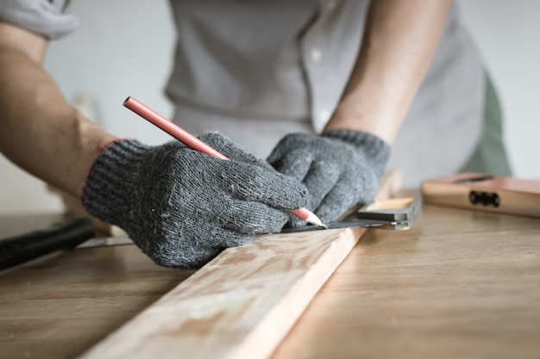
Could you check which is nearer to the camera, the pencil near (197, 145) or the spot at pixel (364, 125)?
the pencil near (197, 145)
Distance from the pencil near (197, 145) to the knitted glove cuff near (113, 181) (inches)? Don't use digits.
four inches
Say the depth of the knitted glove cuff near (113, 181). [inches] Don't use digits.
twenty-six inches
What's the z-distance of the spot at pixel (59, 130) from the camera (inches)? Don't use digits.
twenty-nine inches
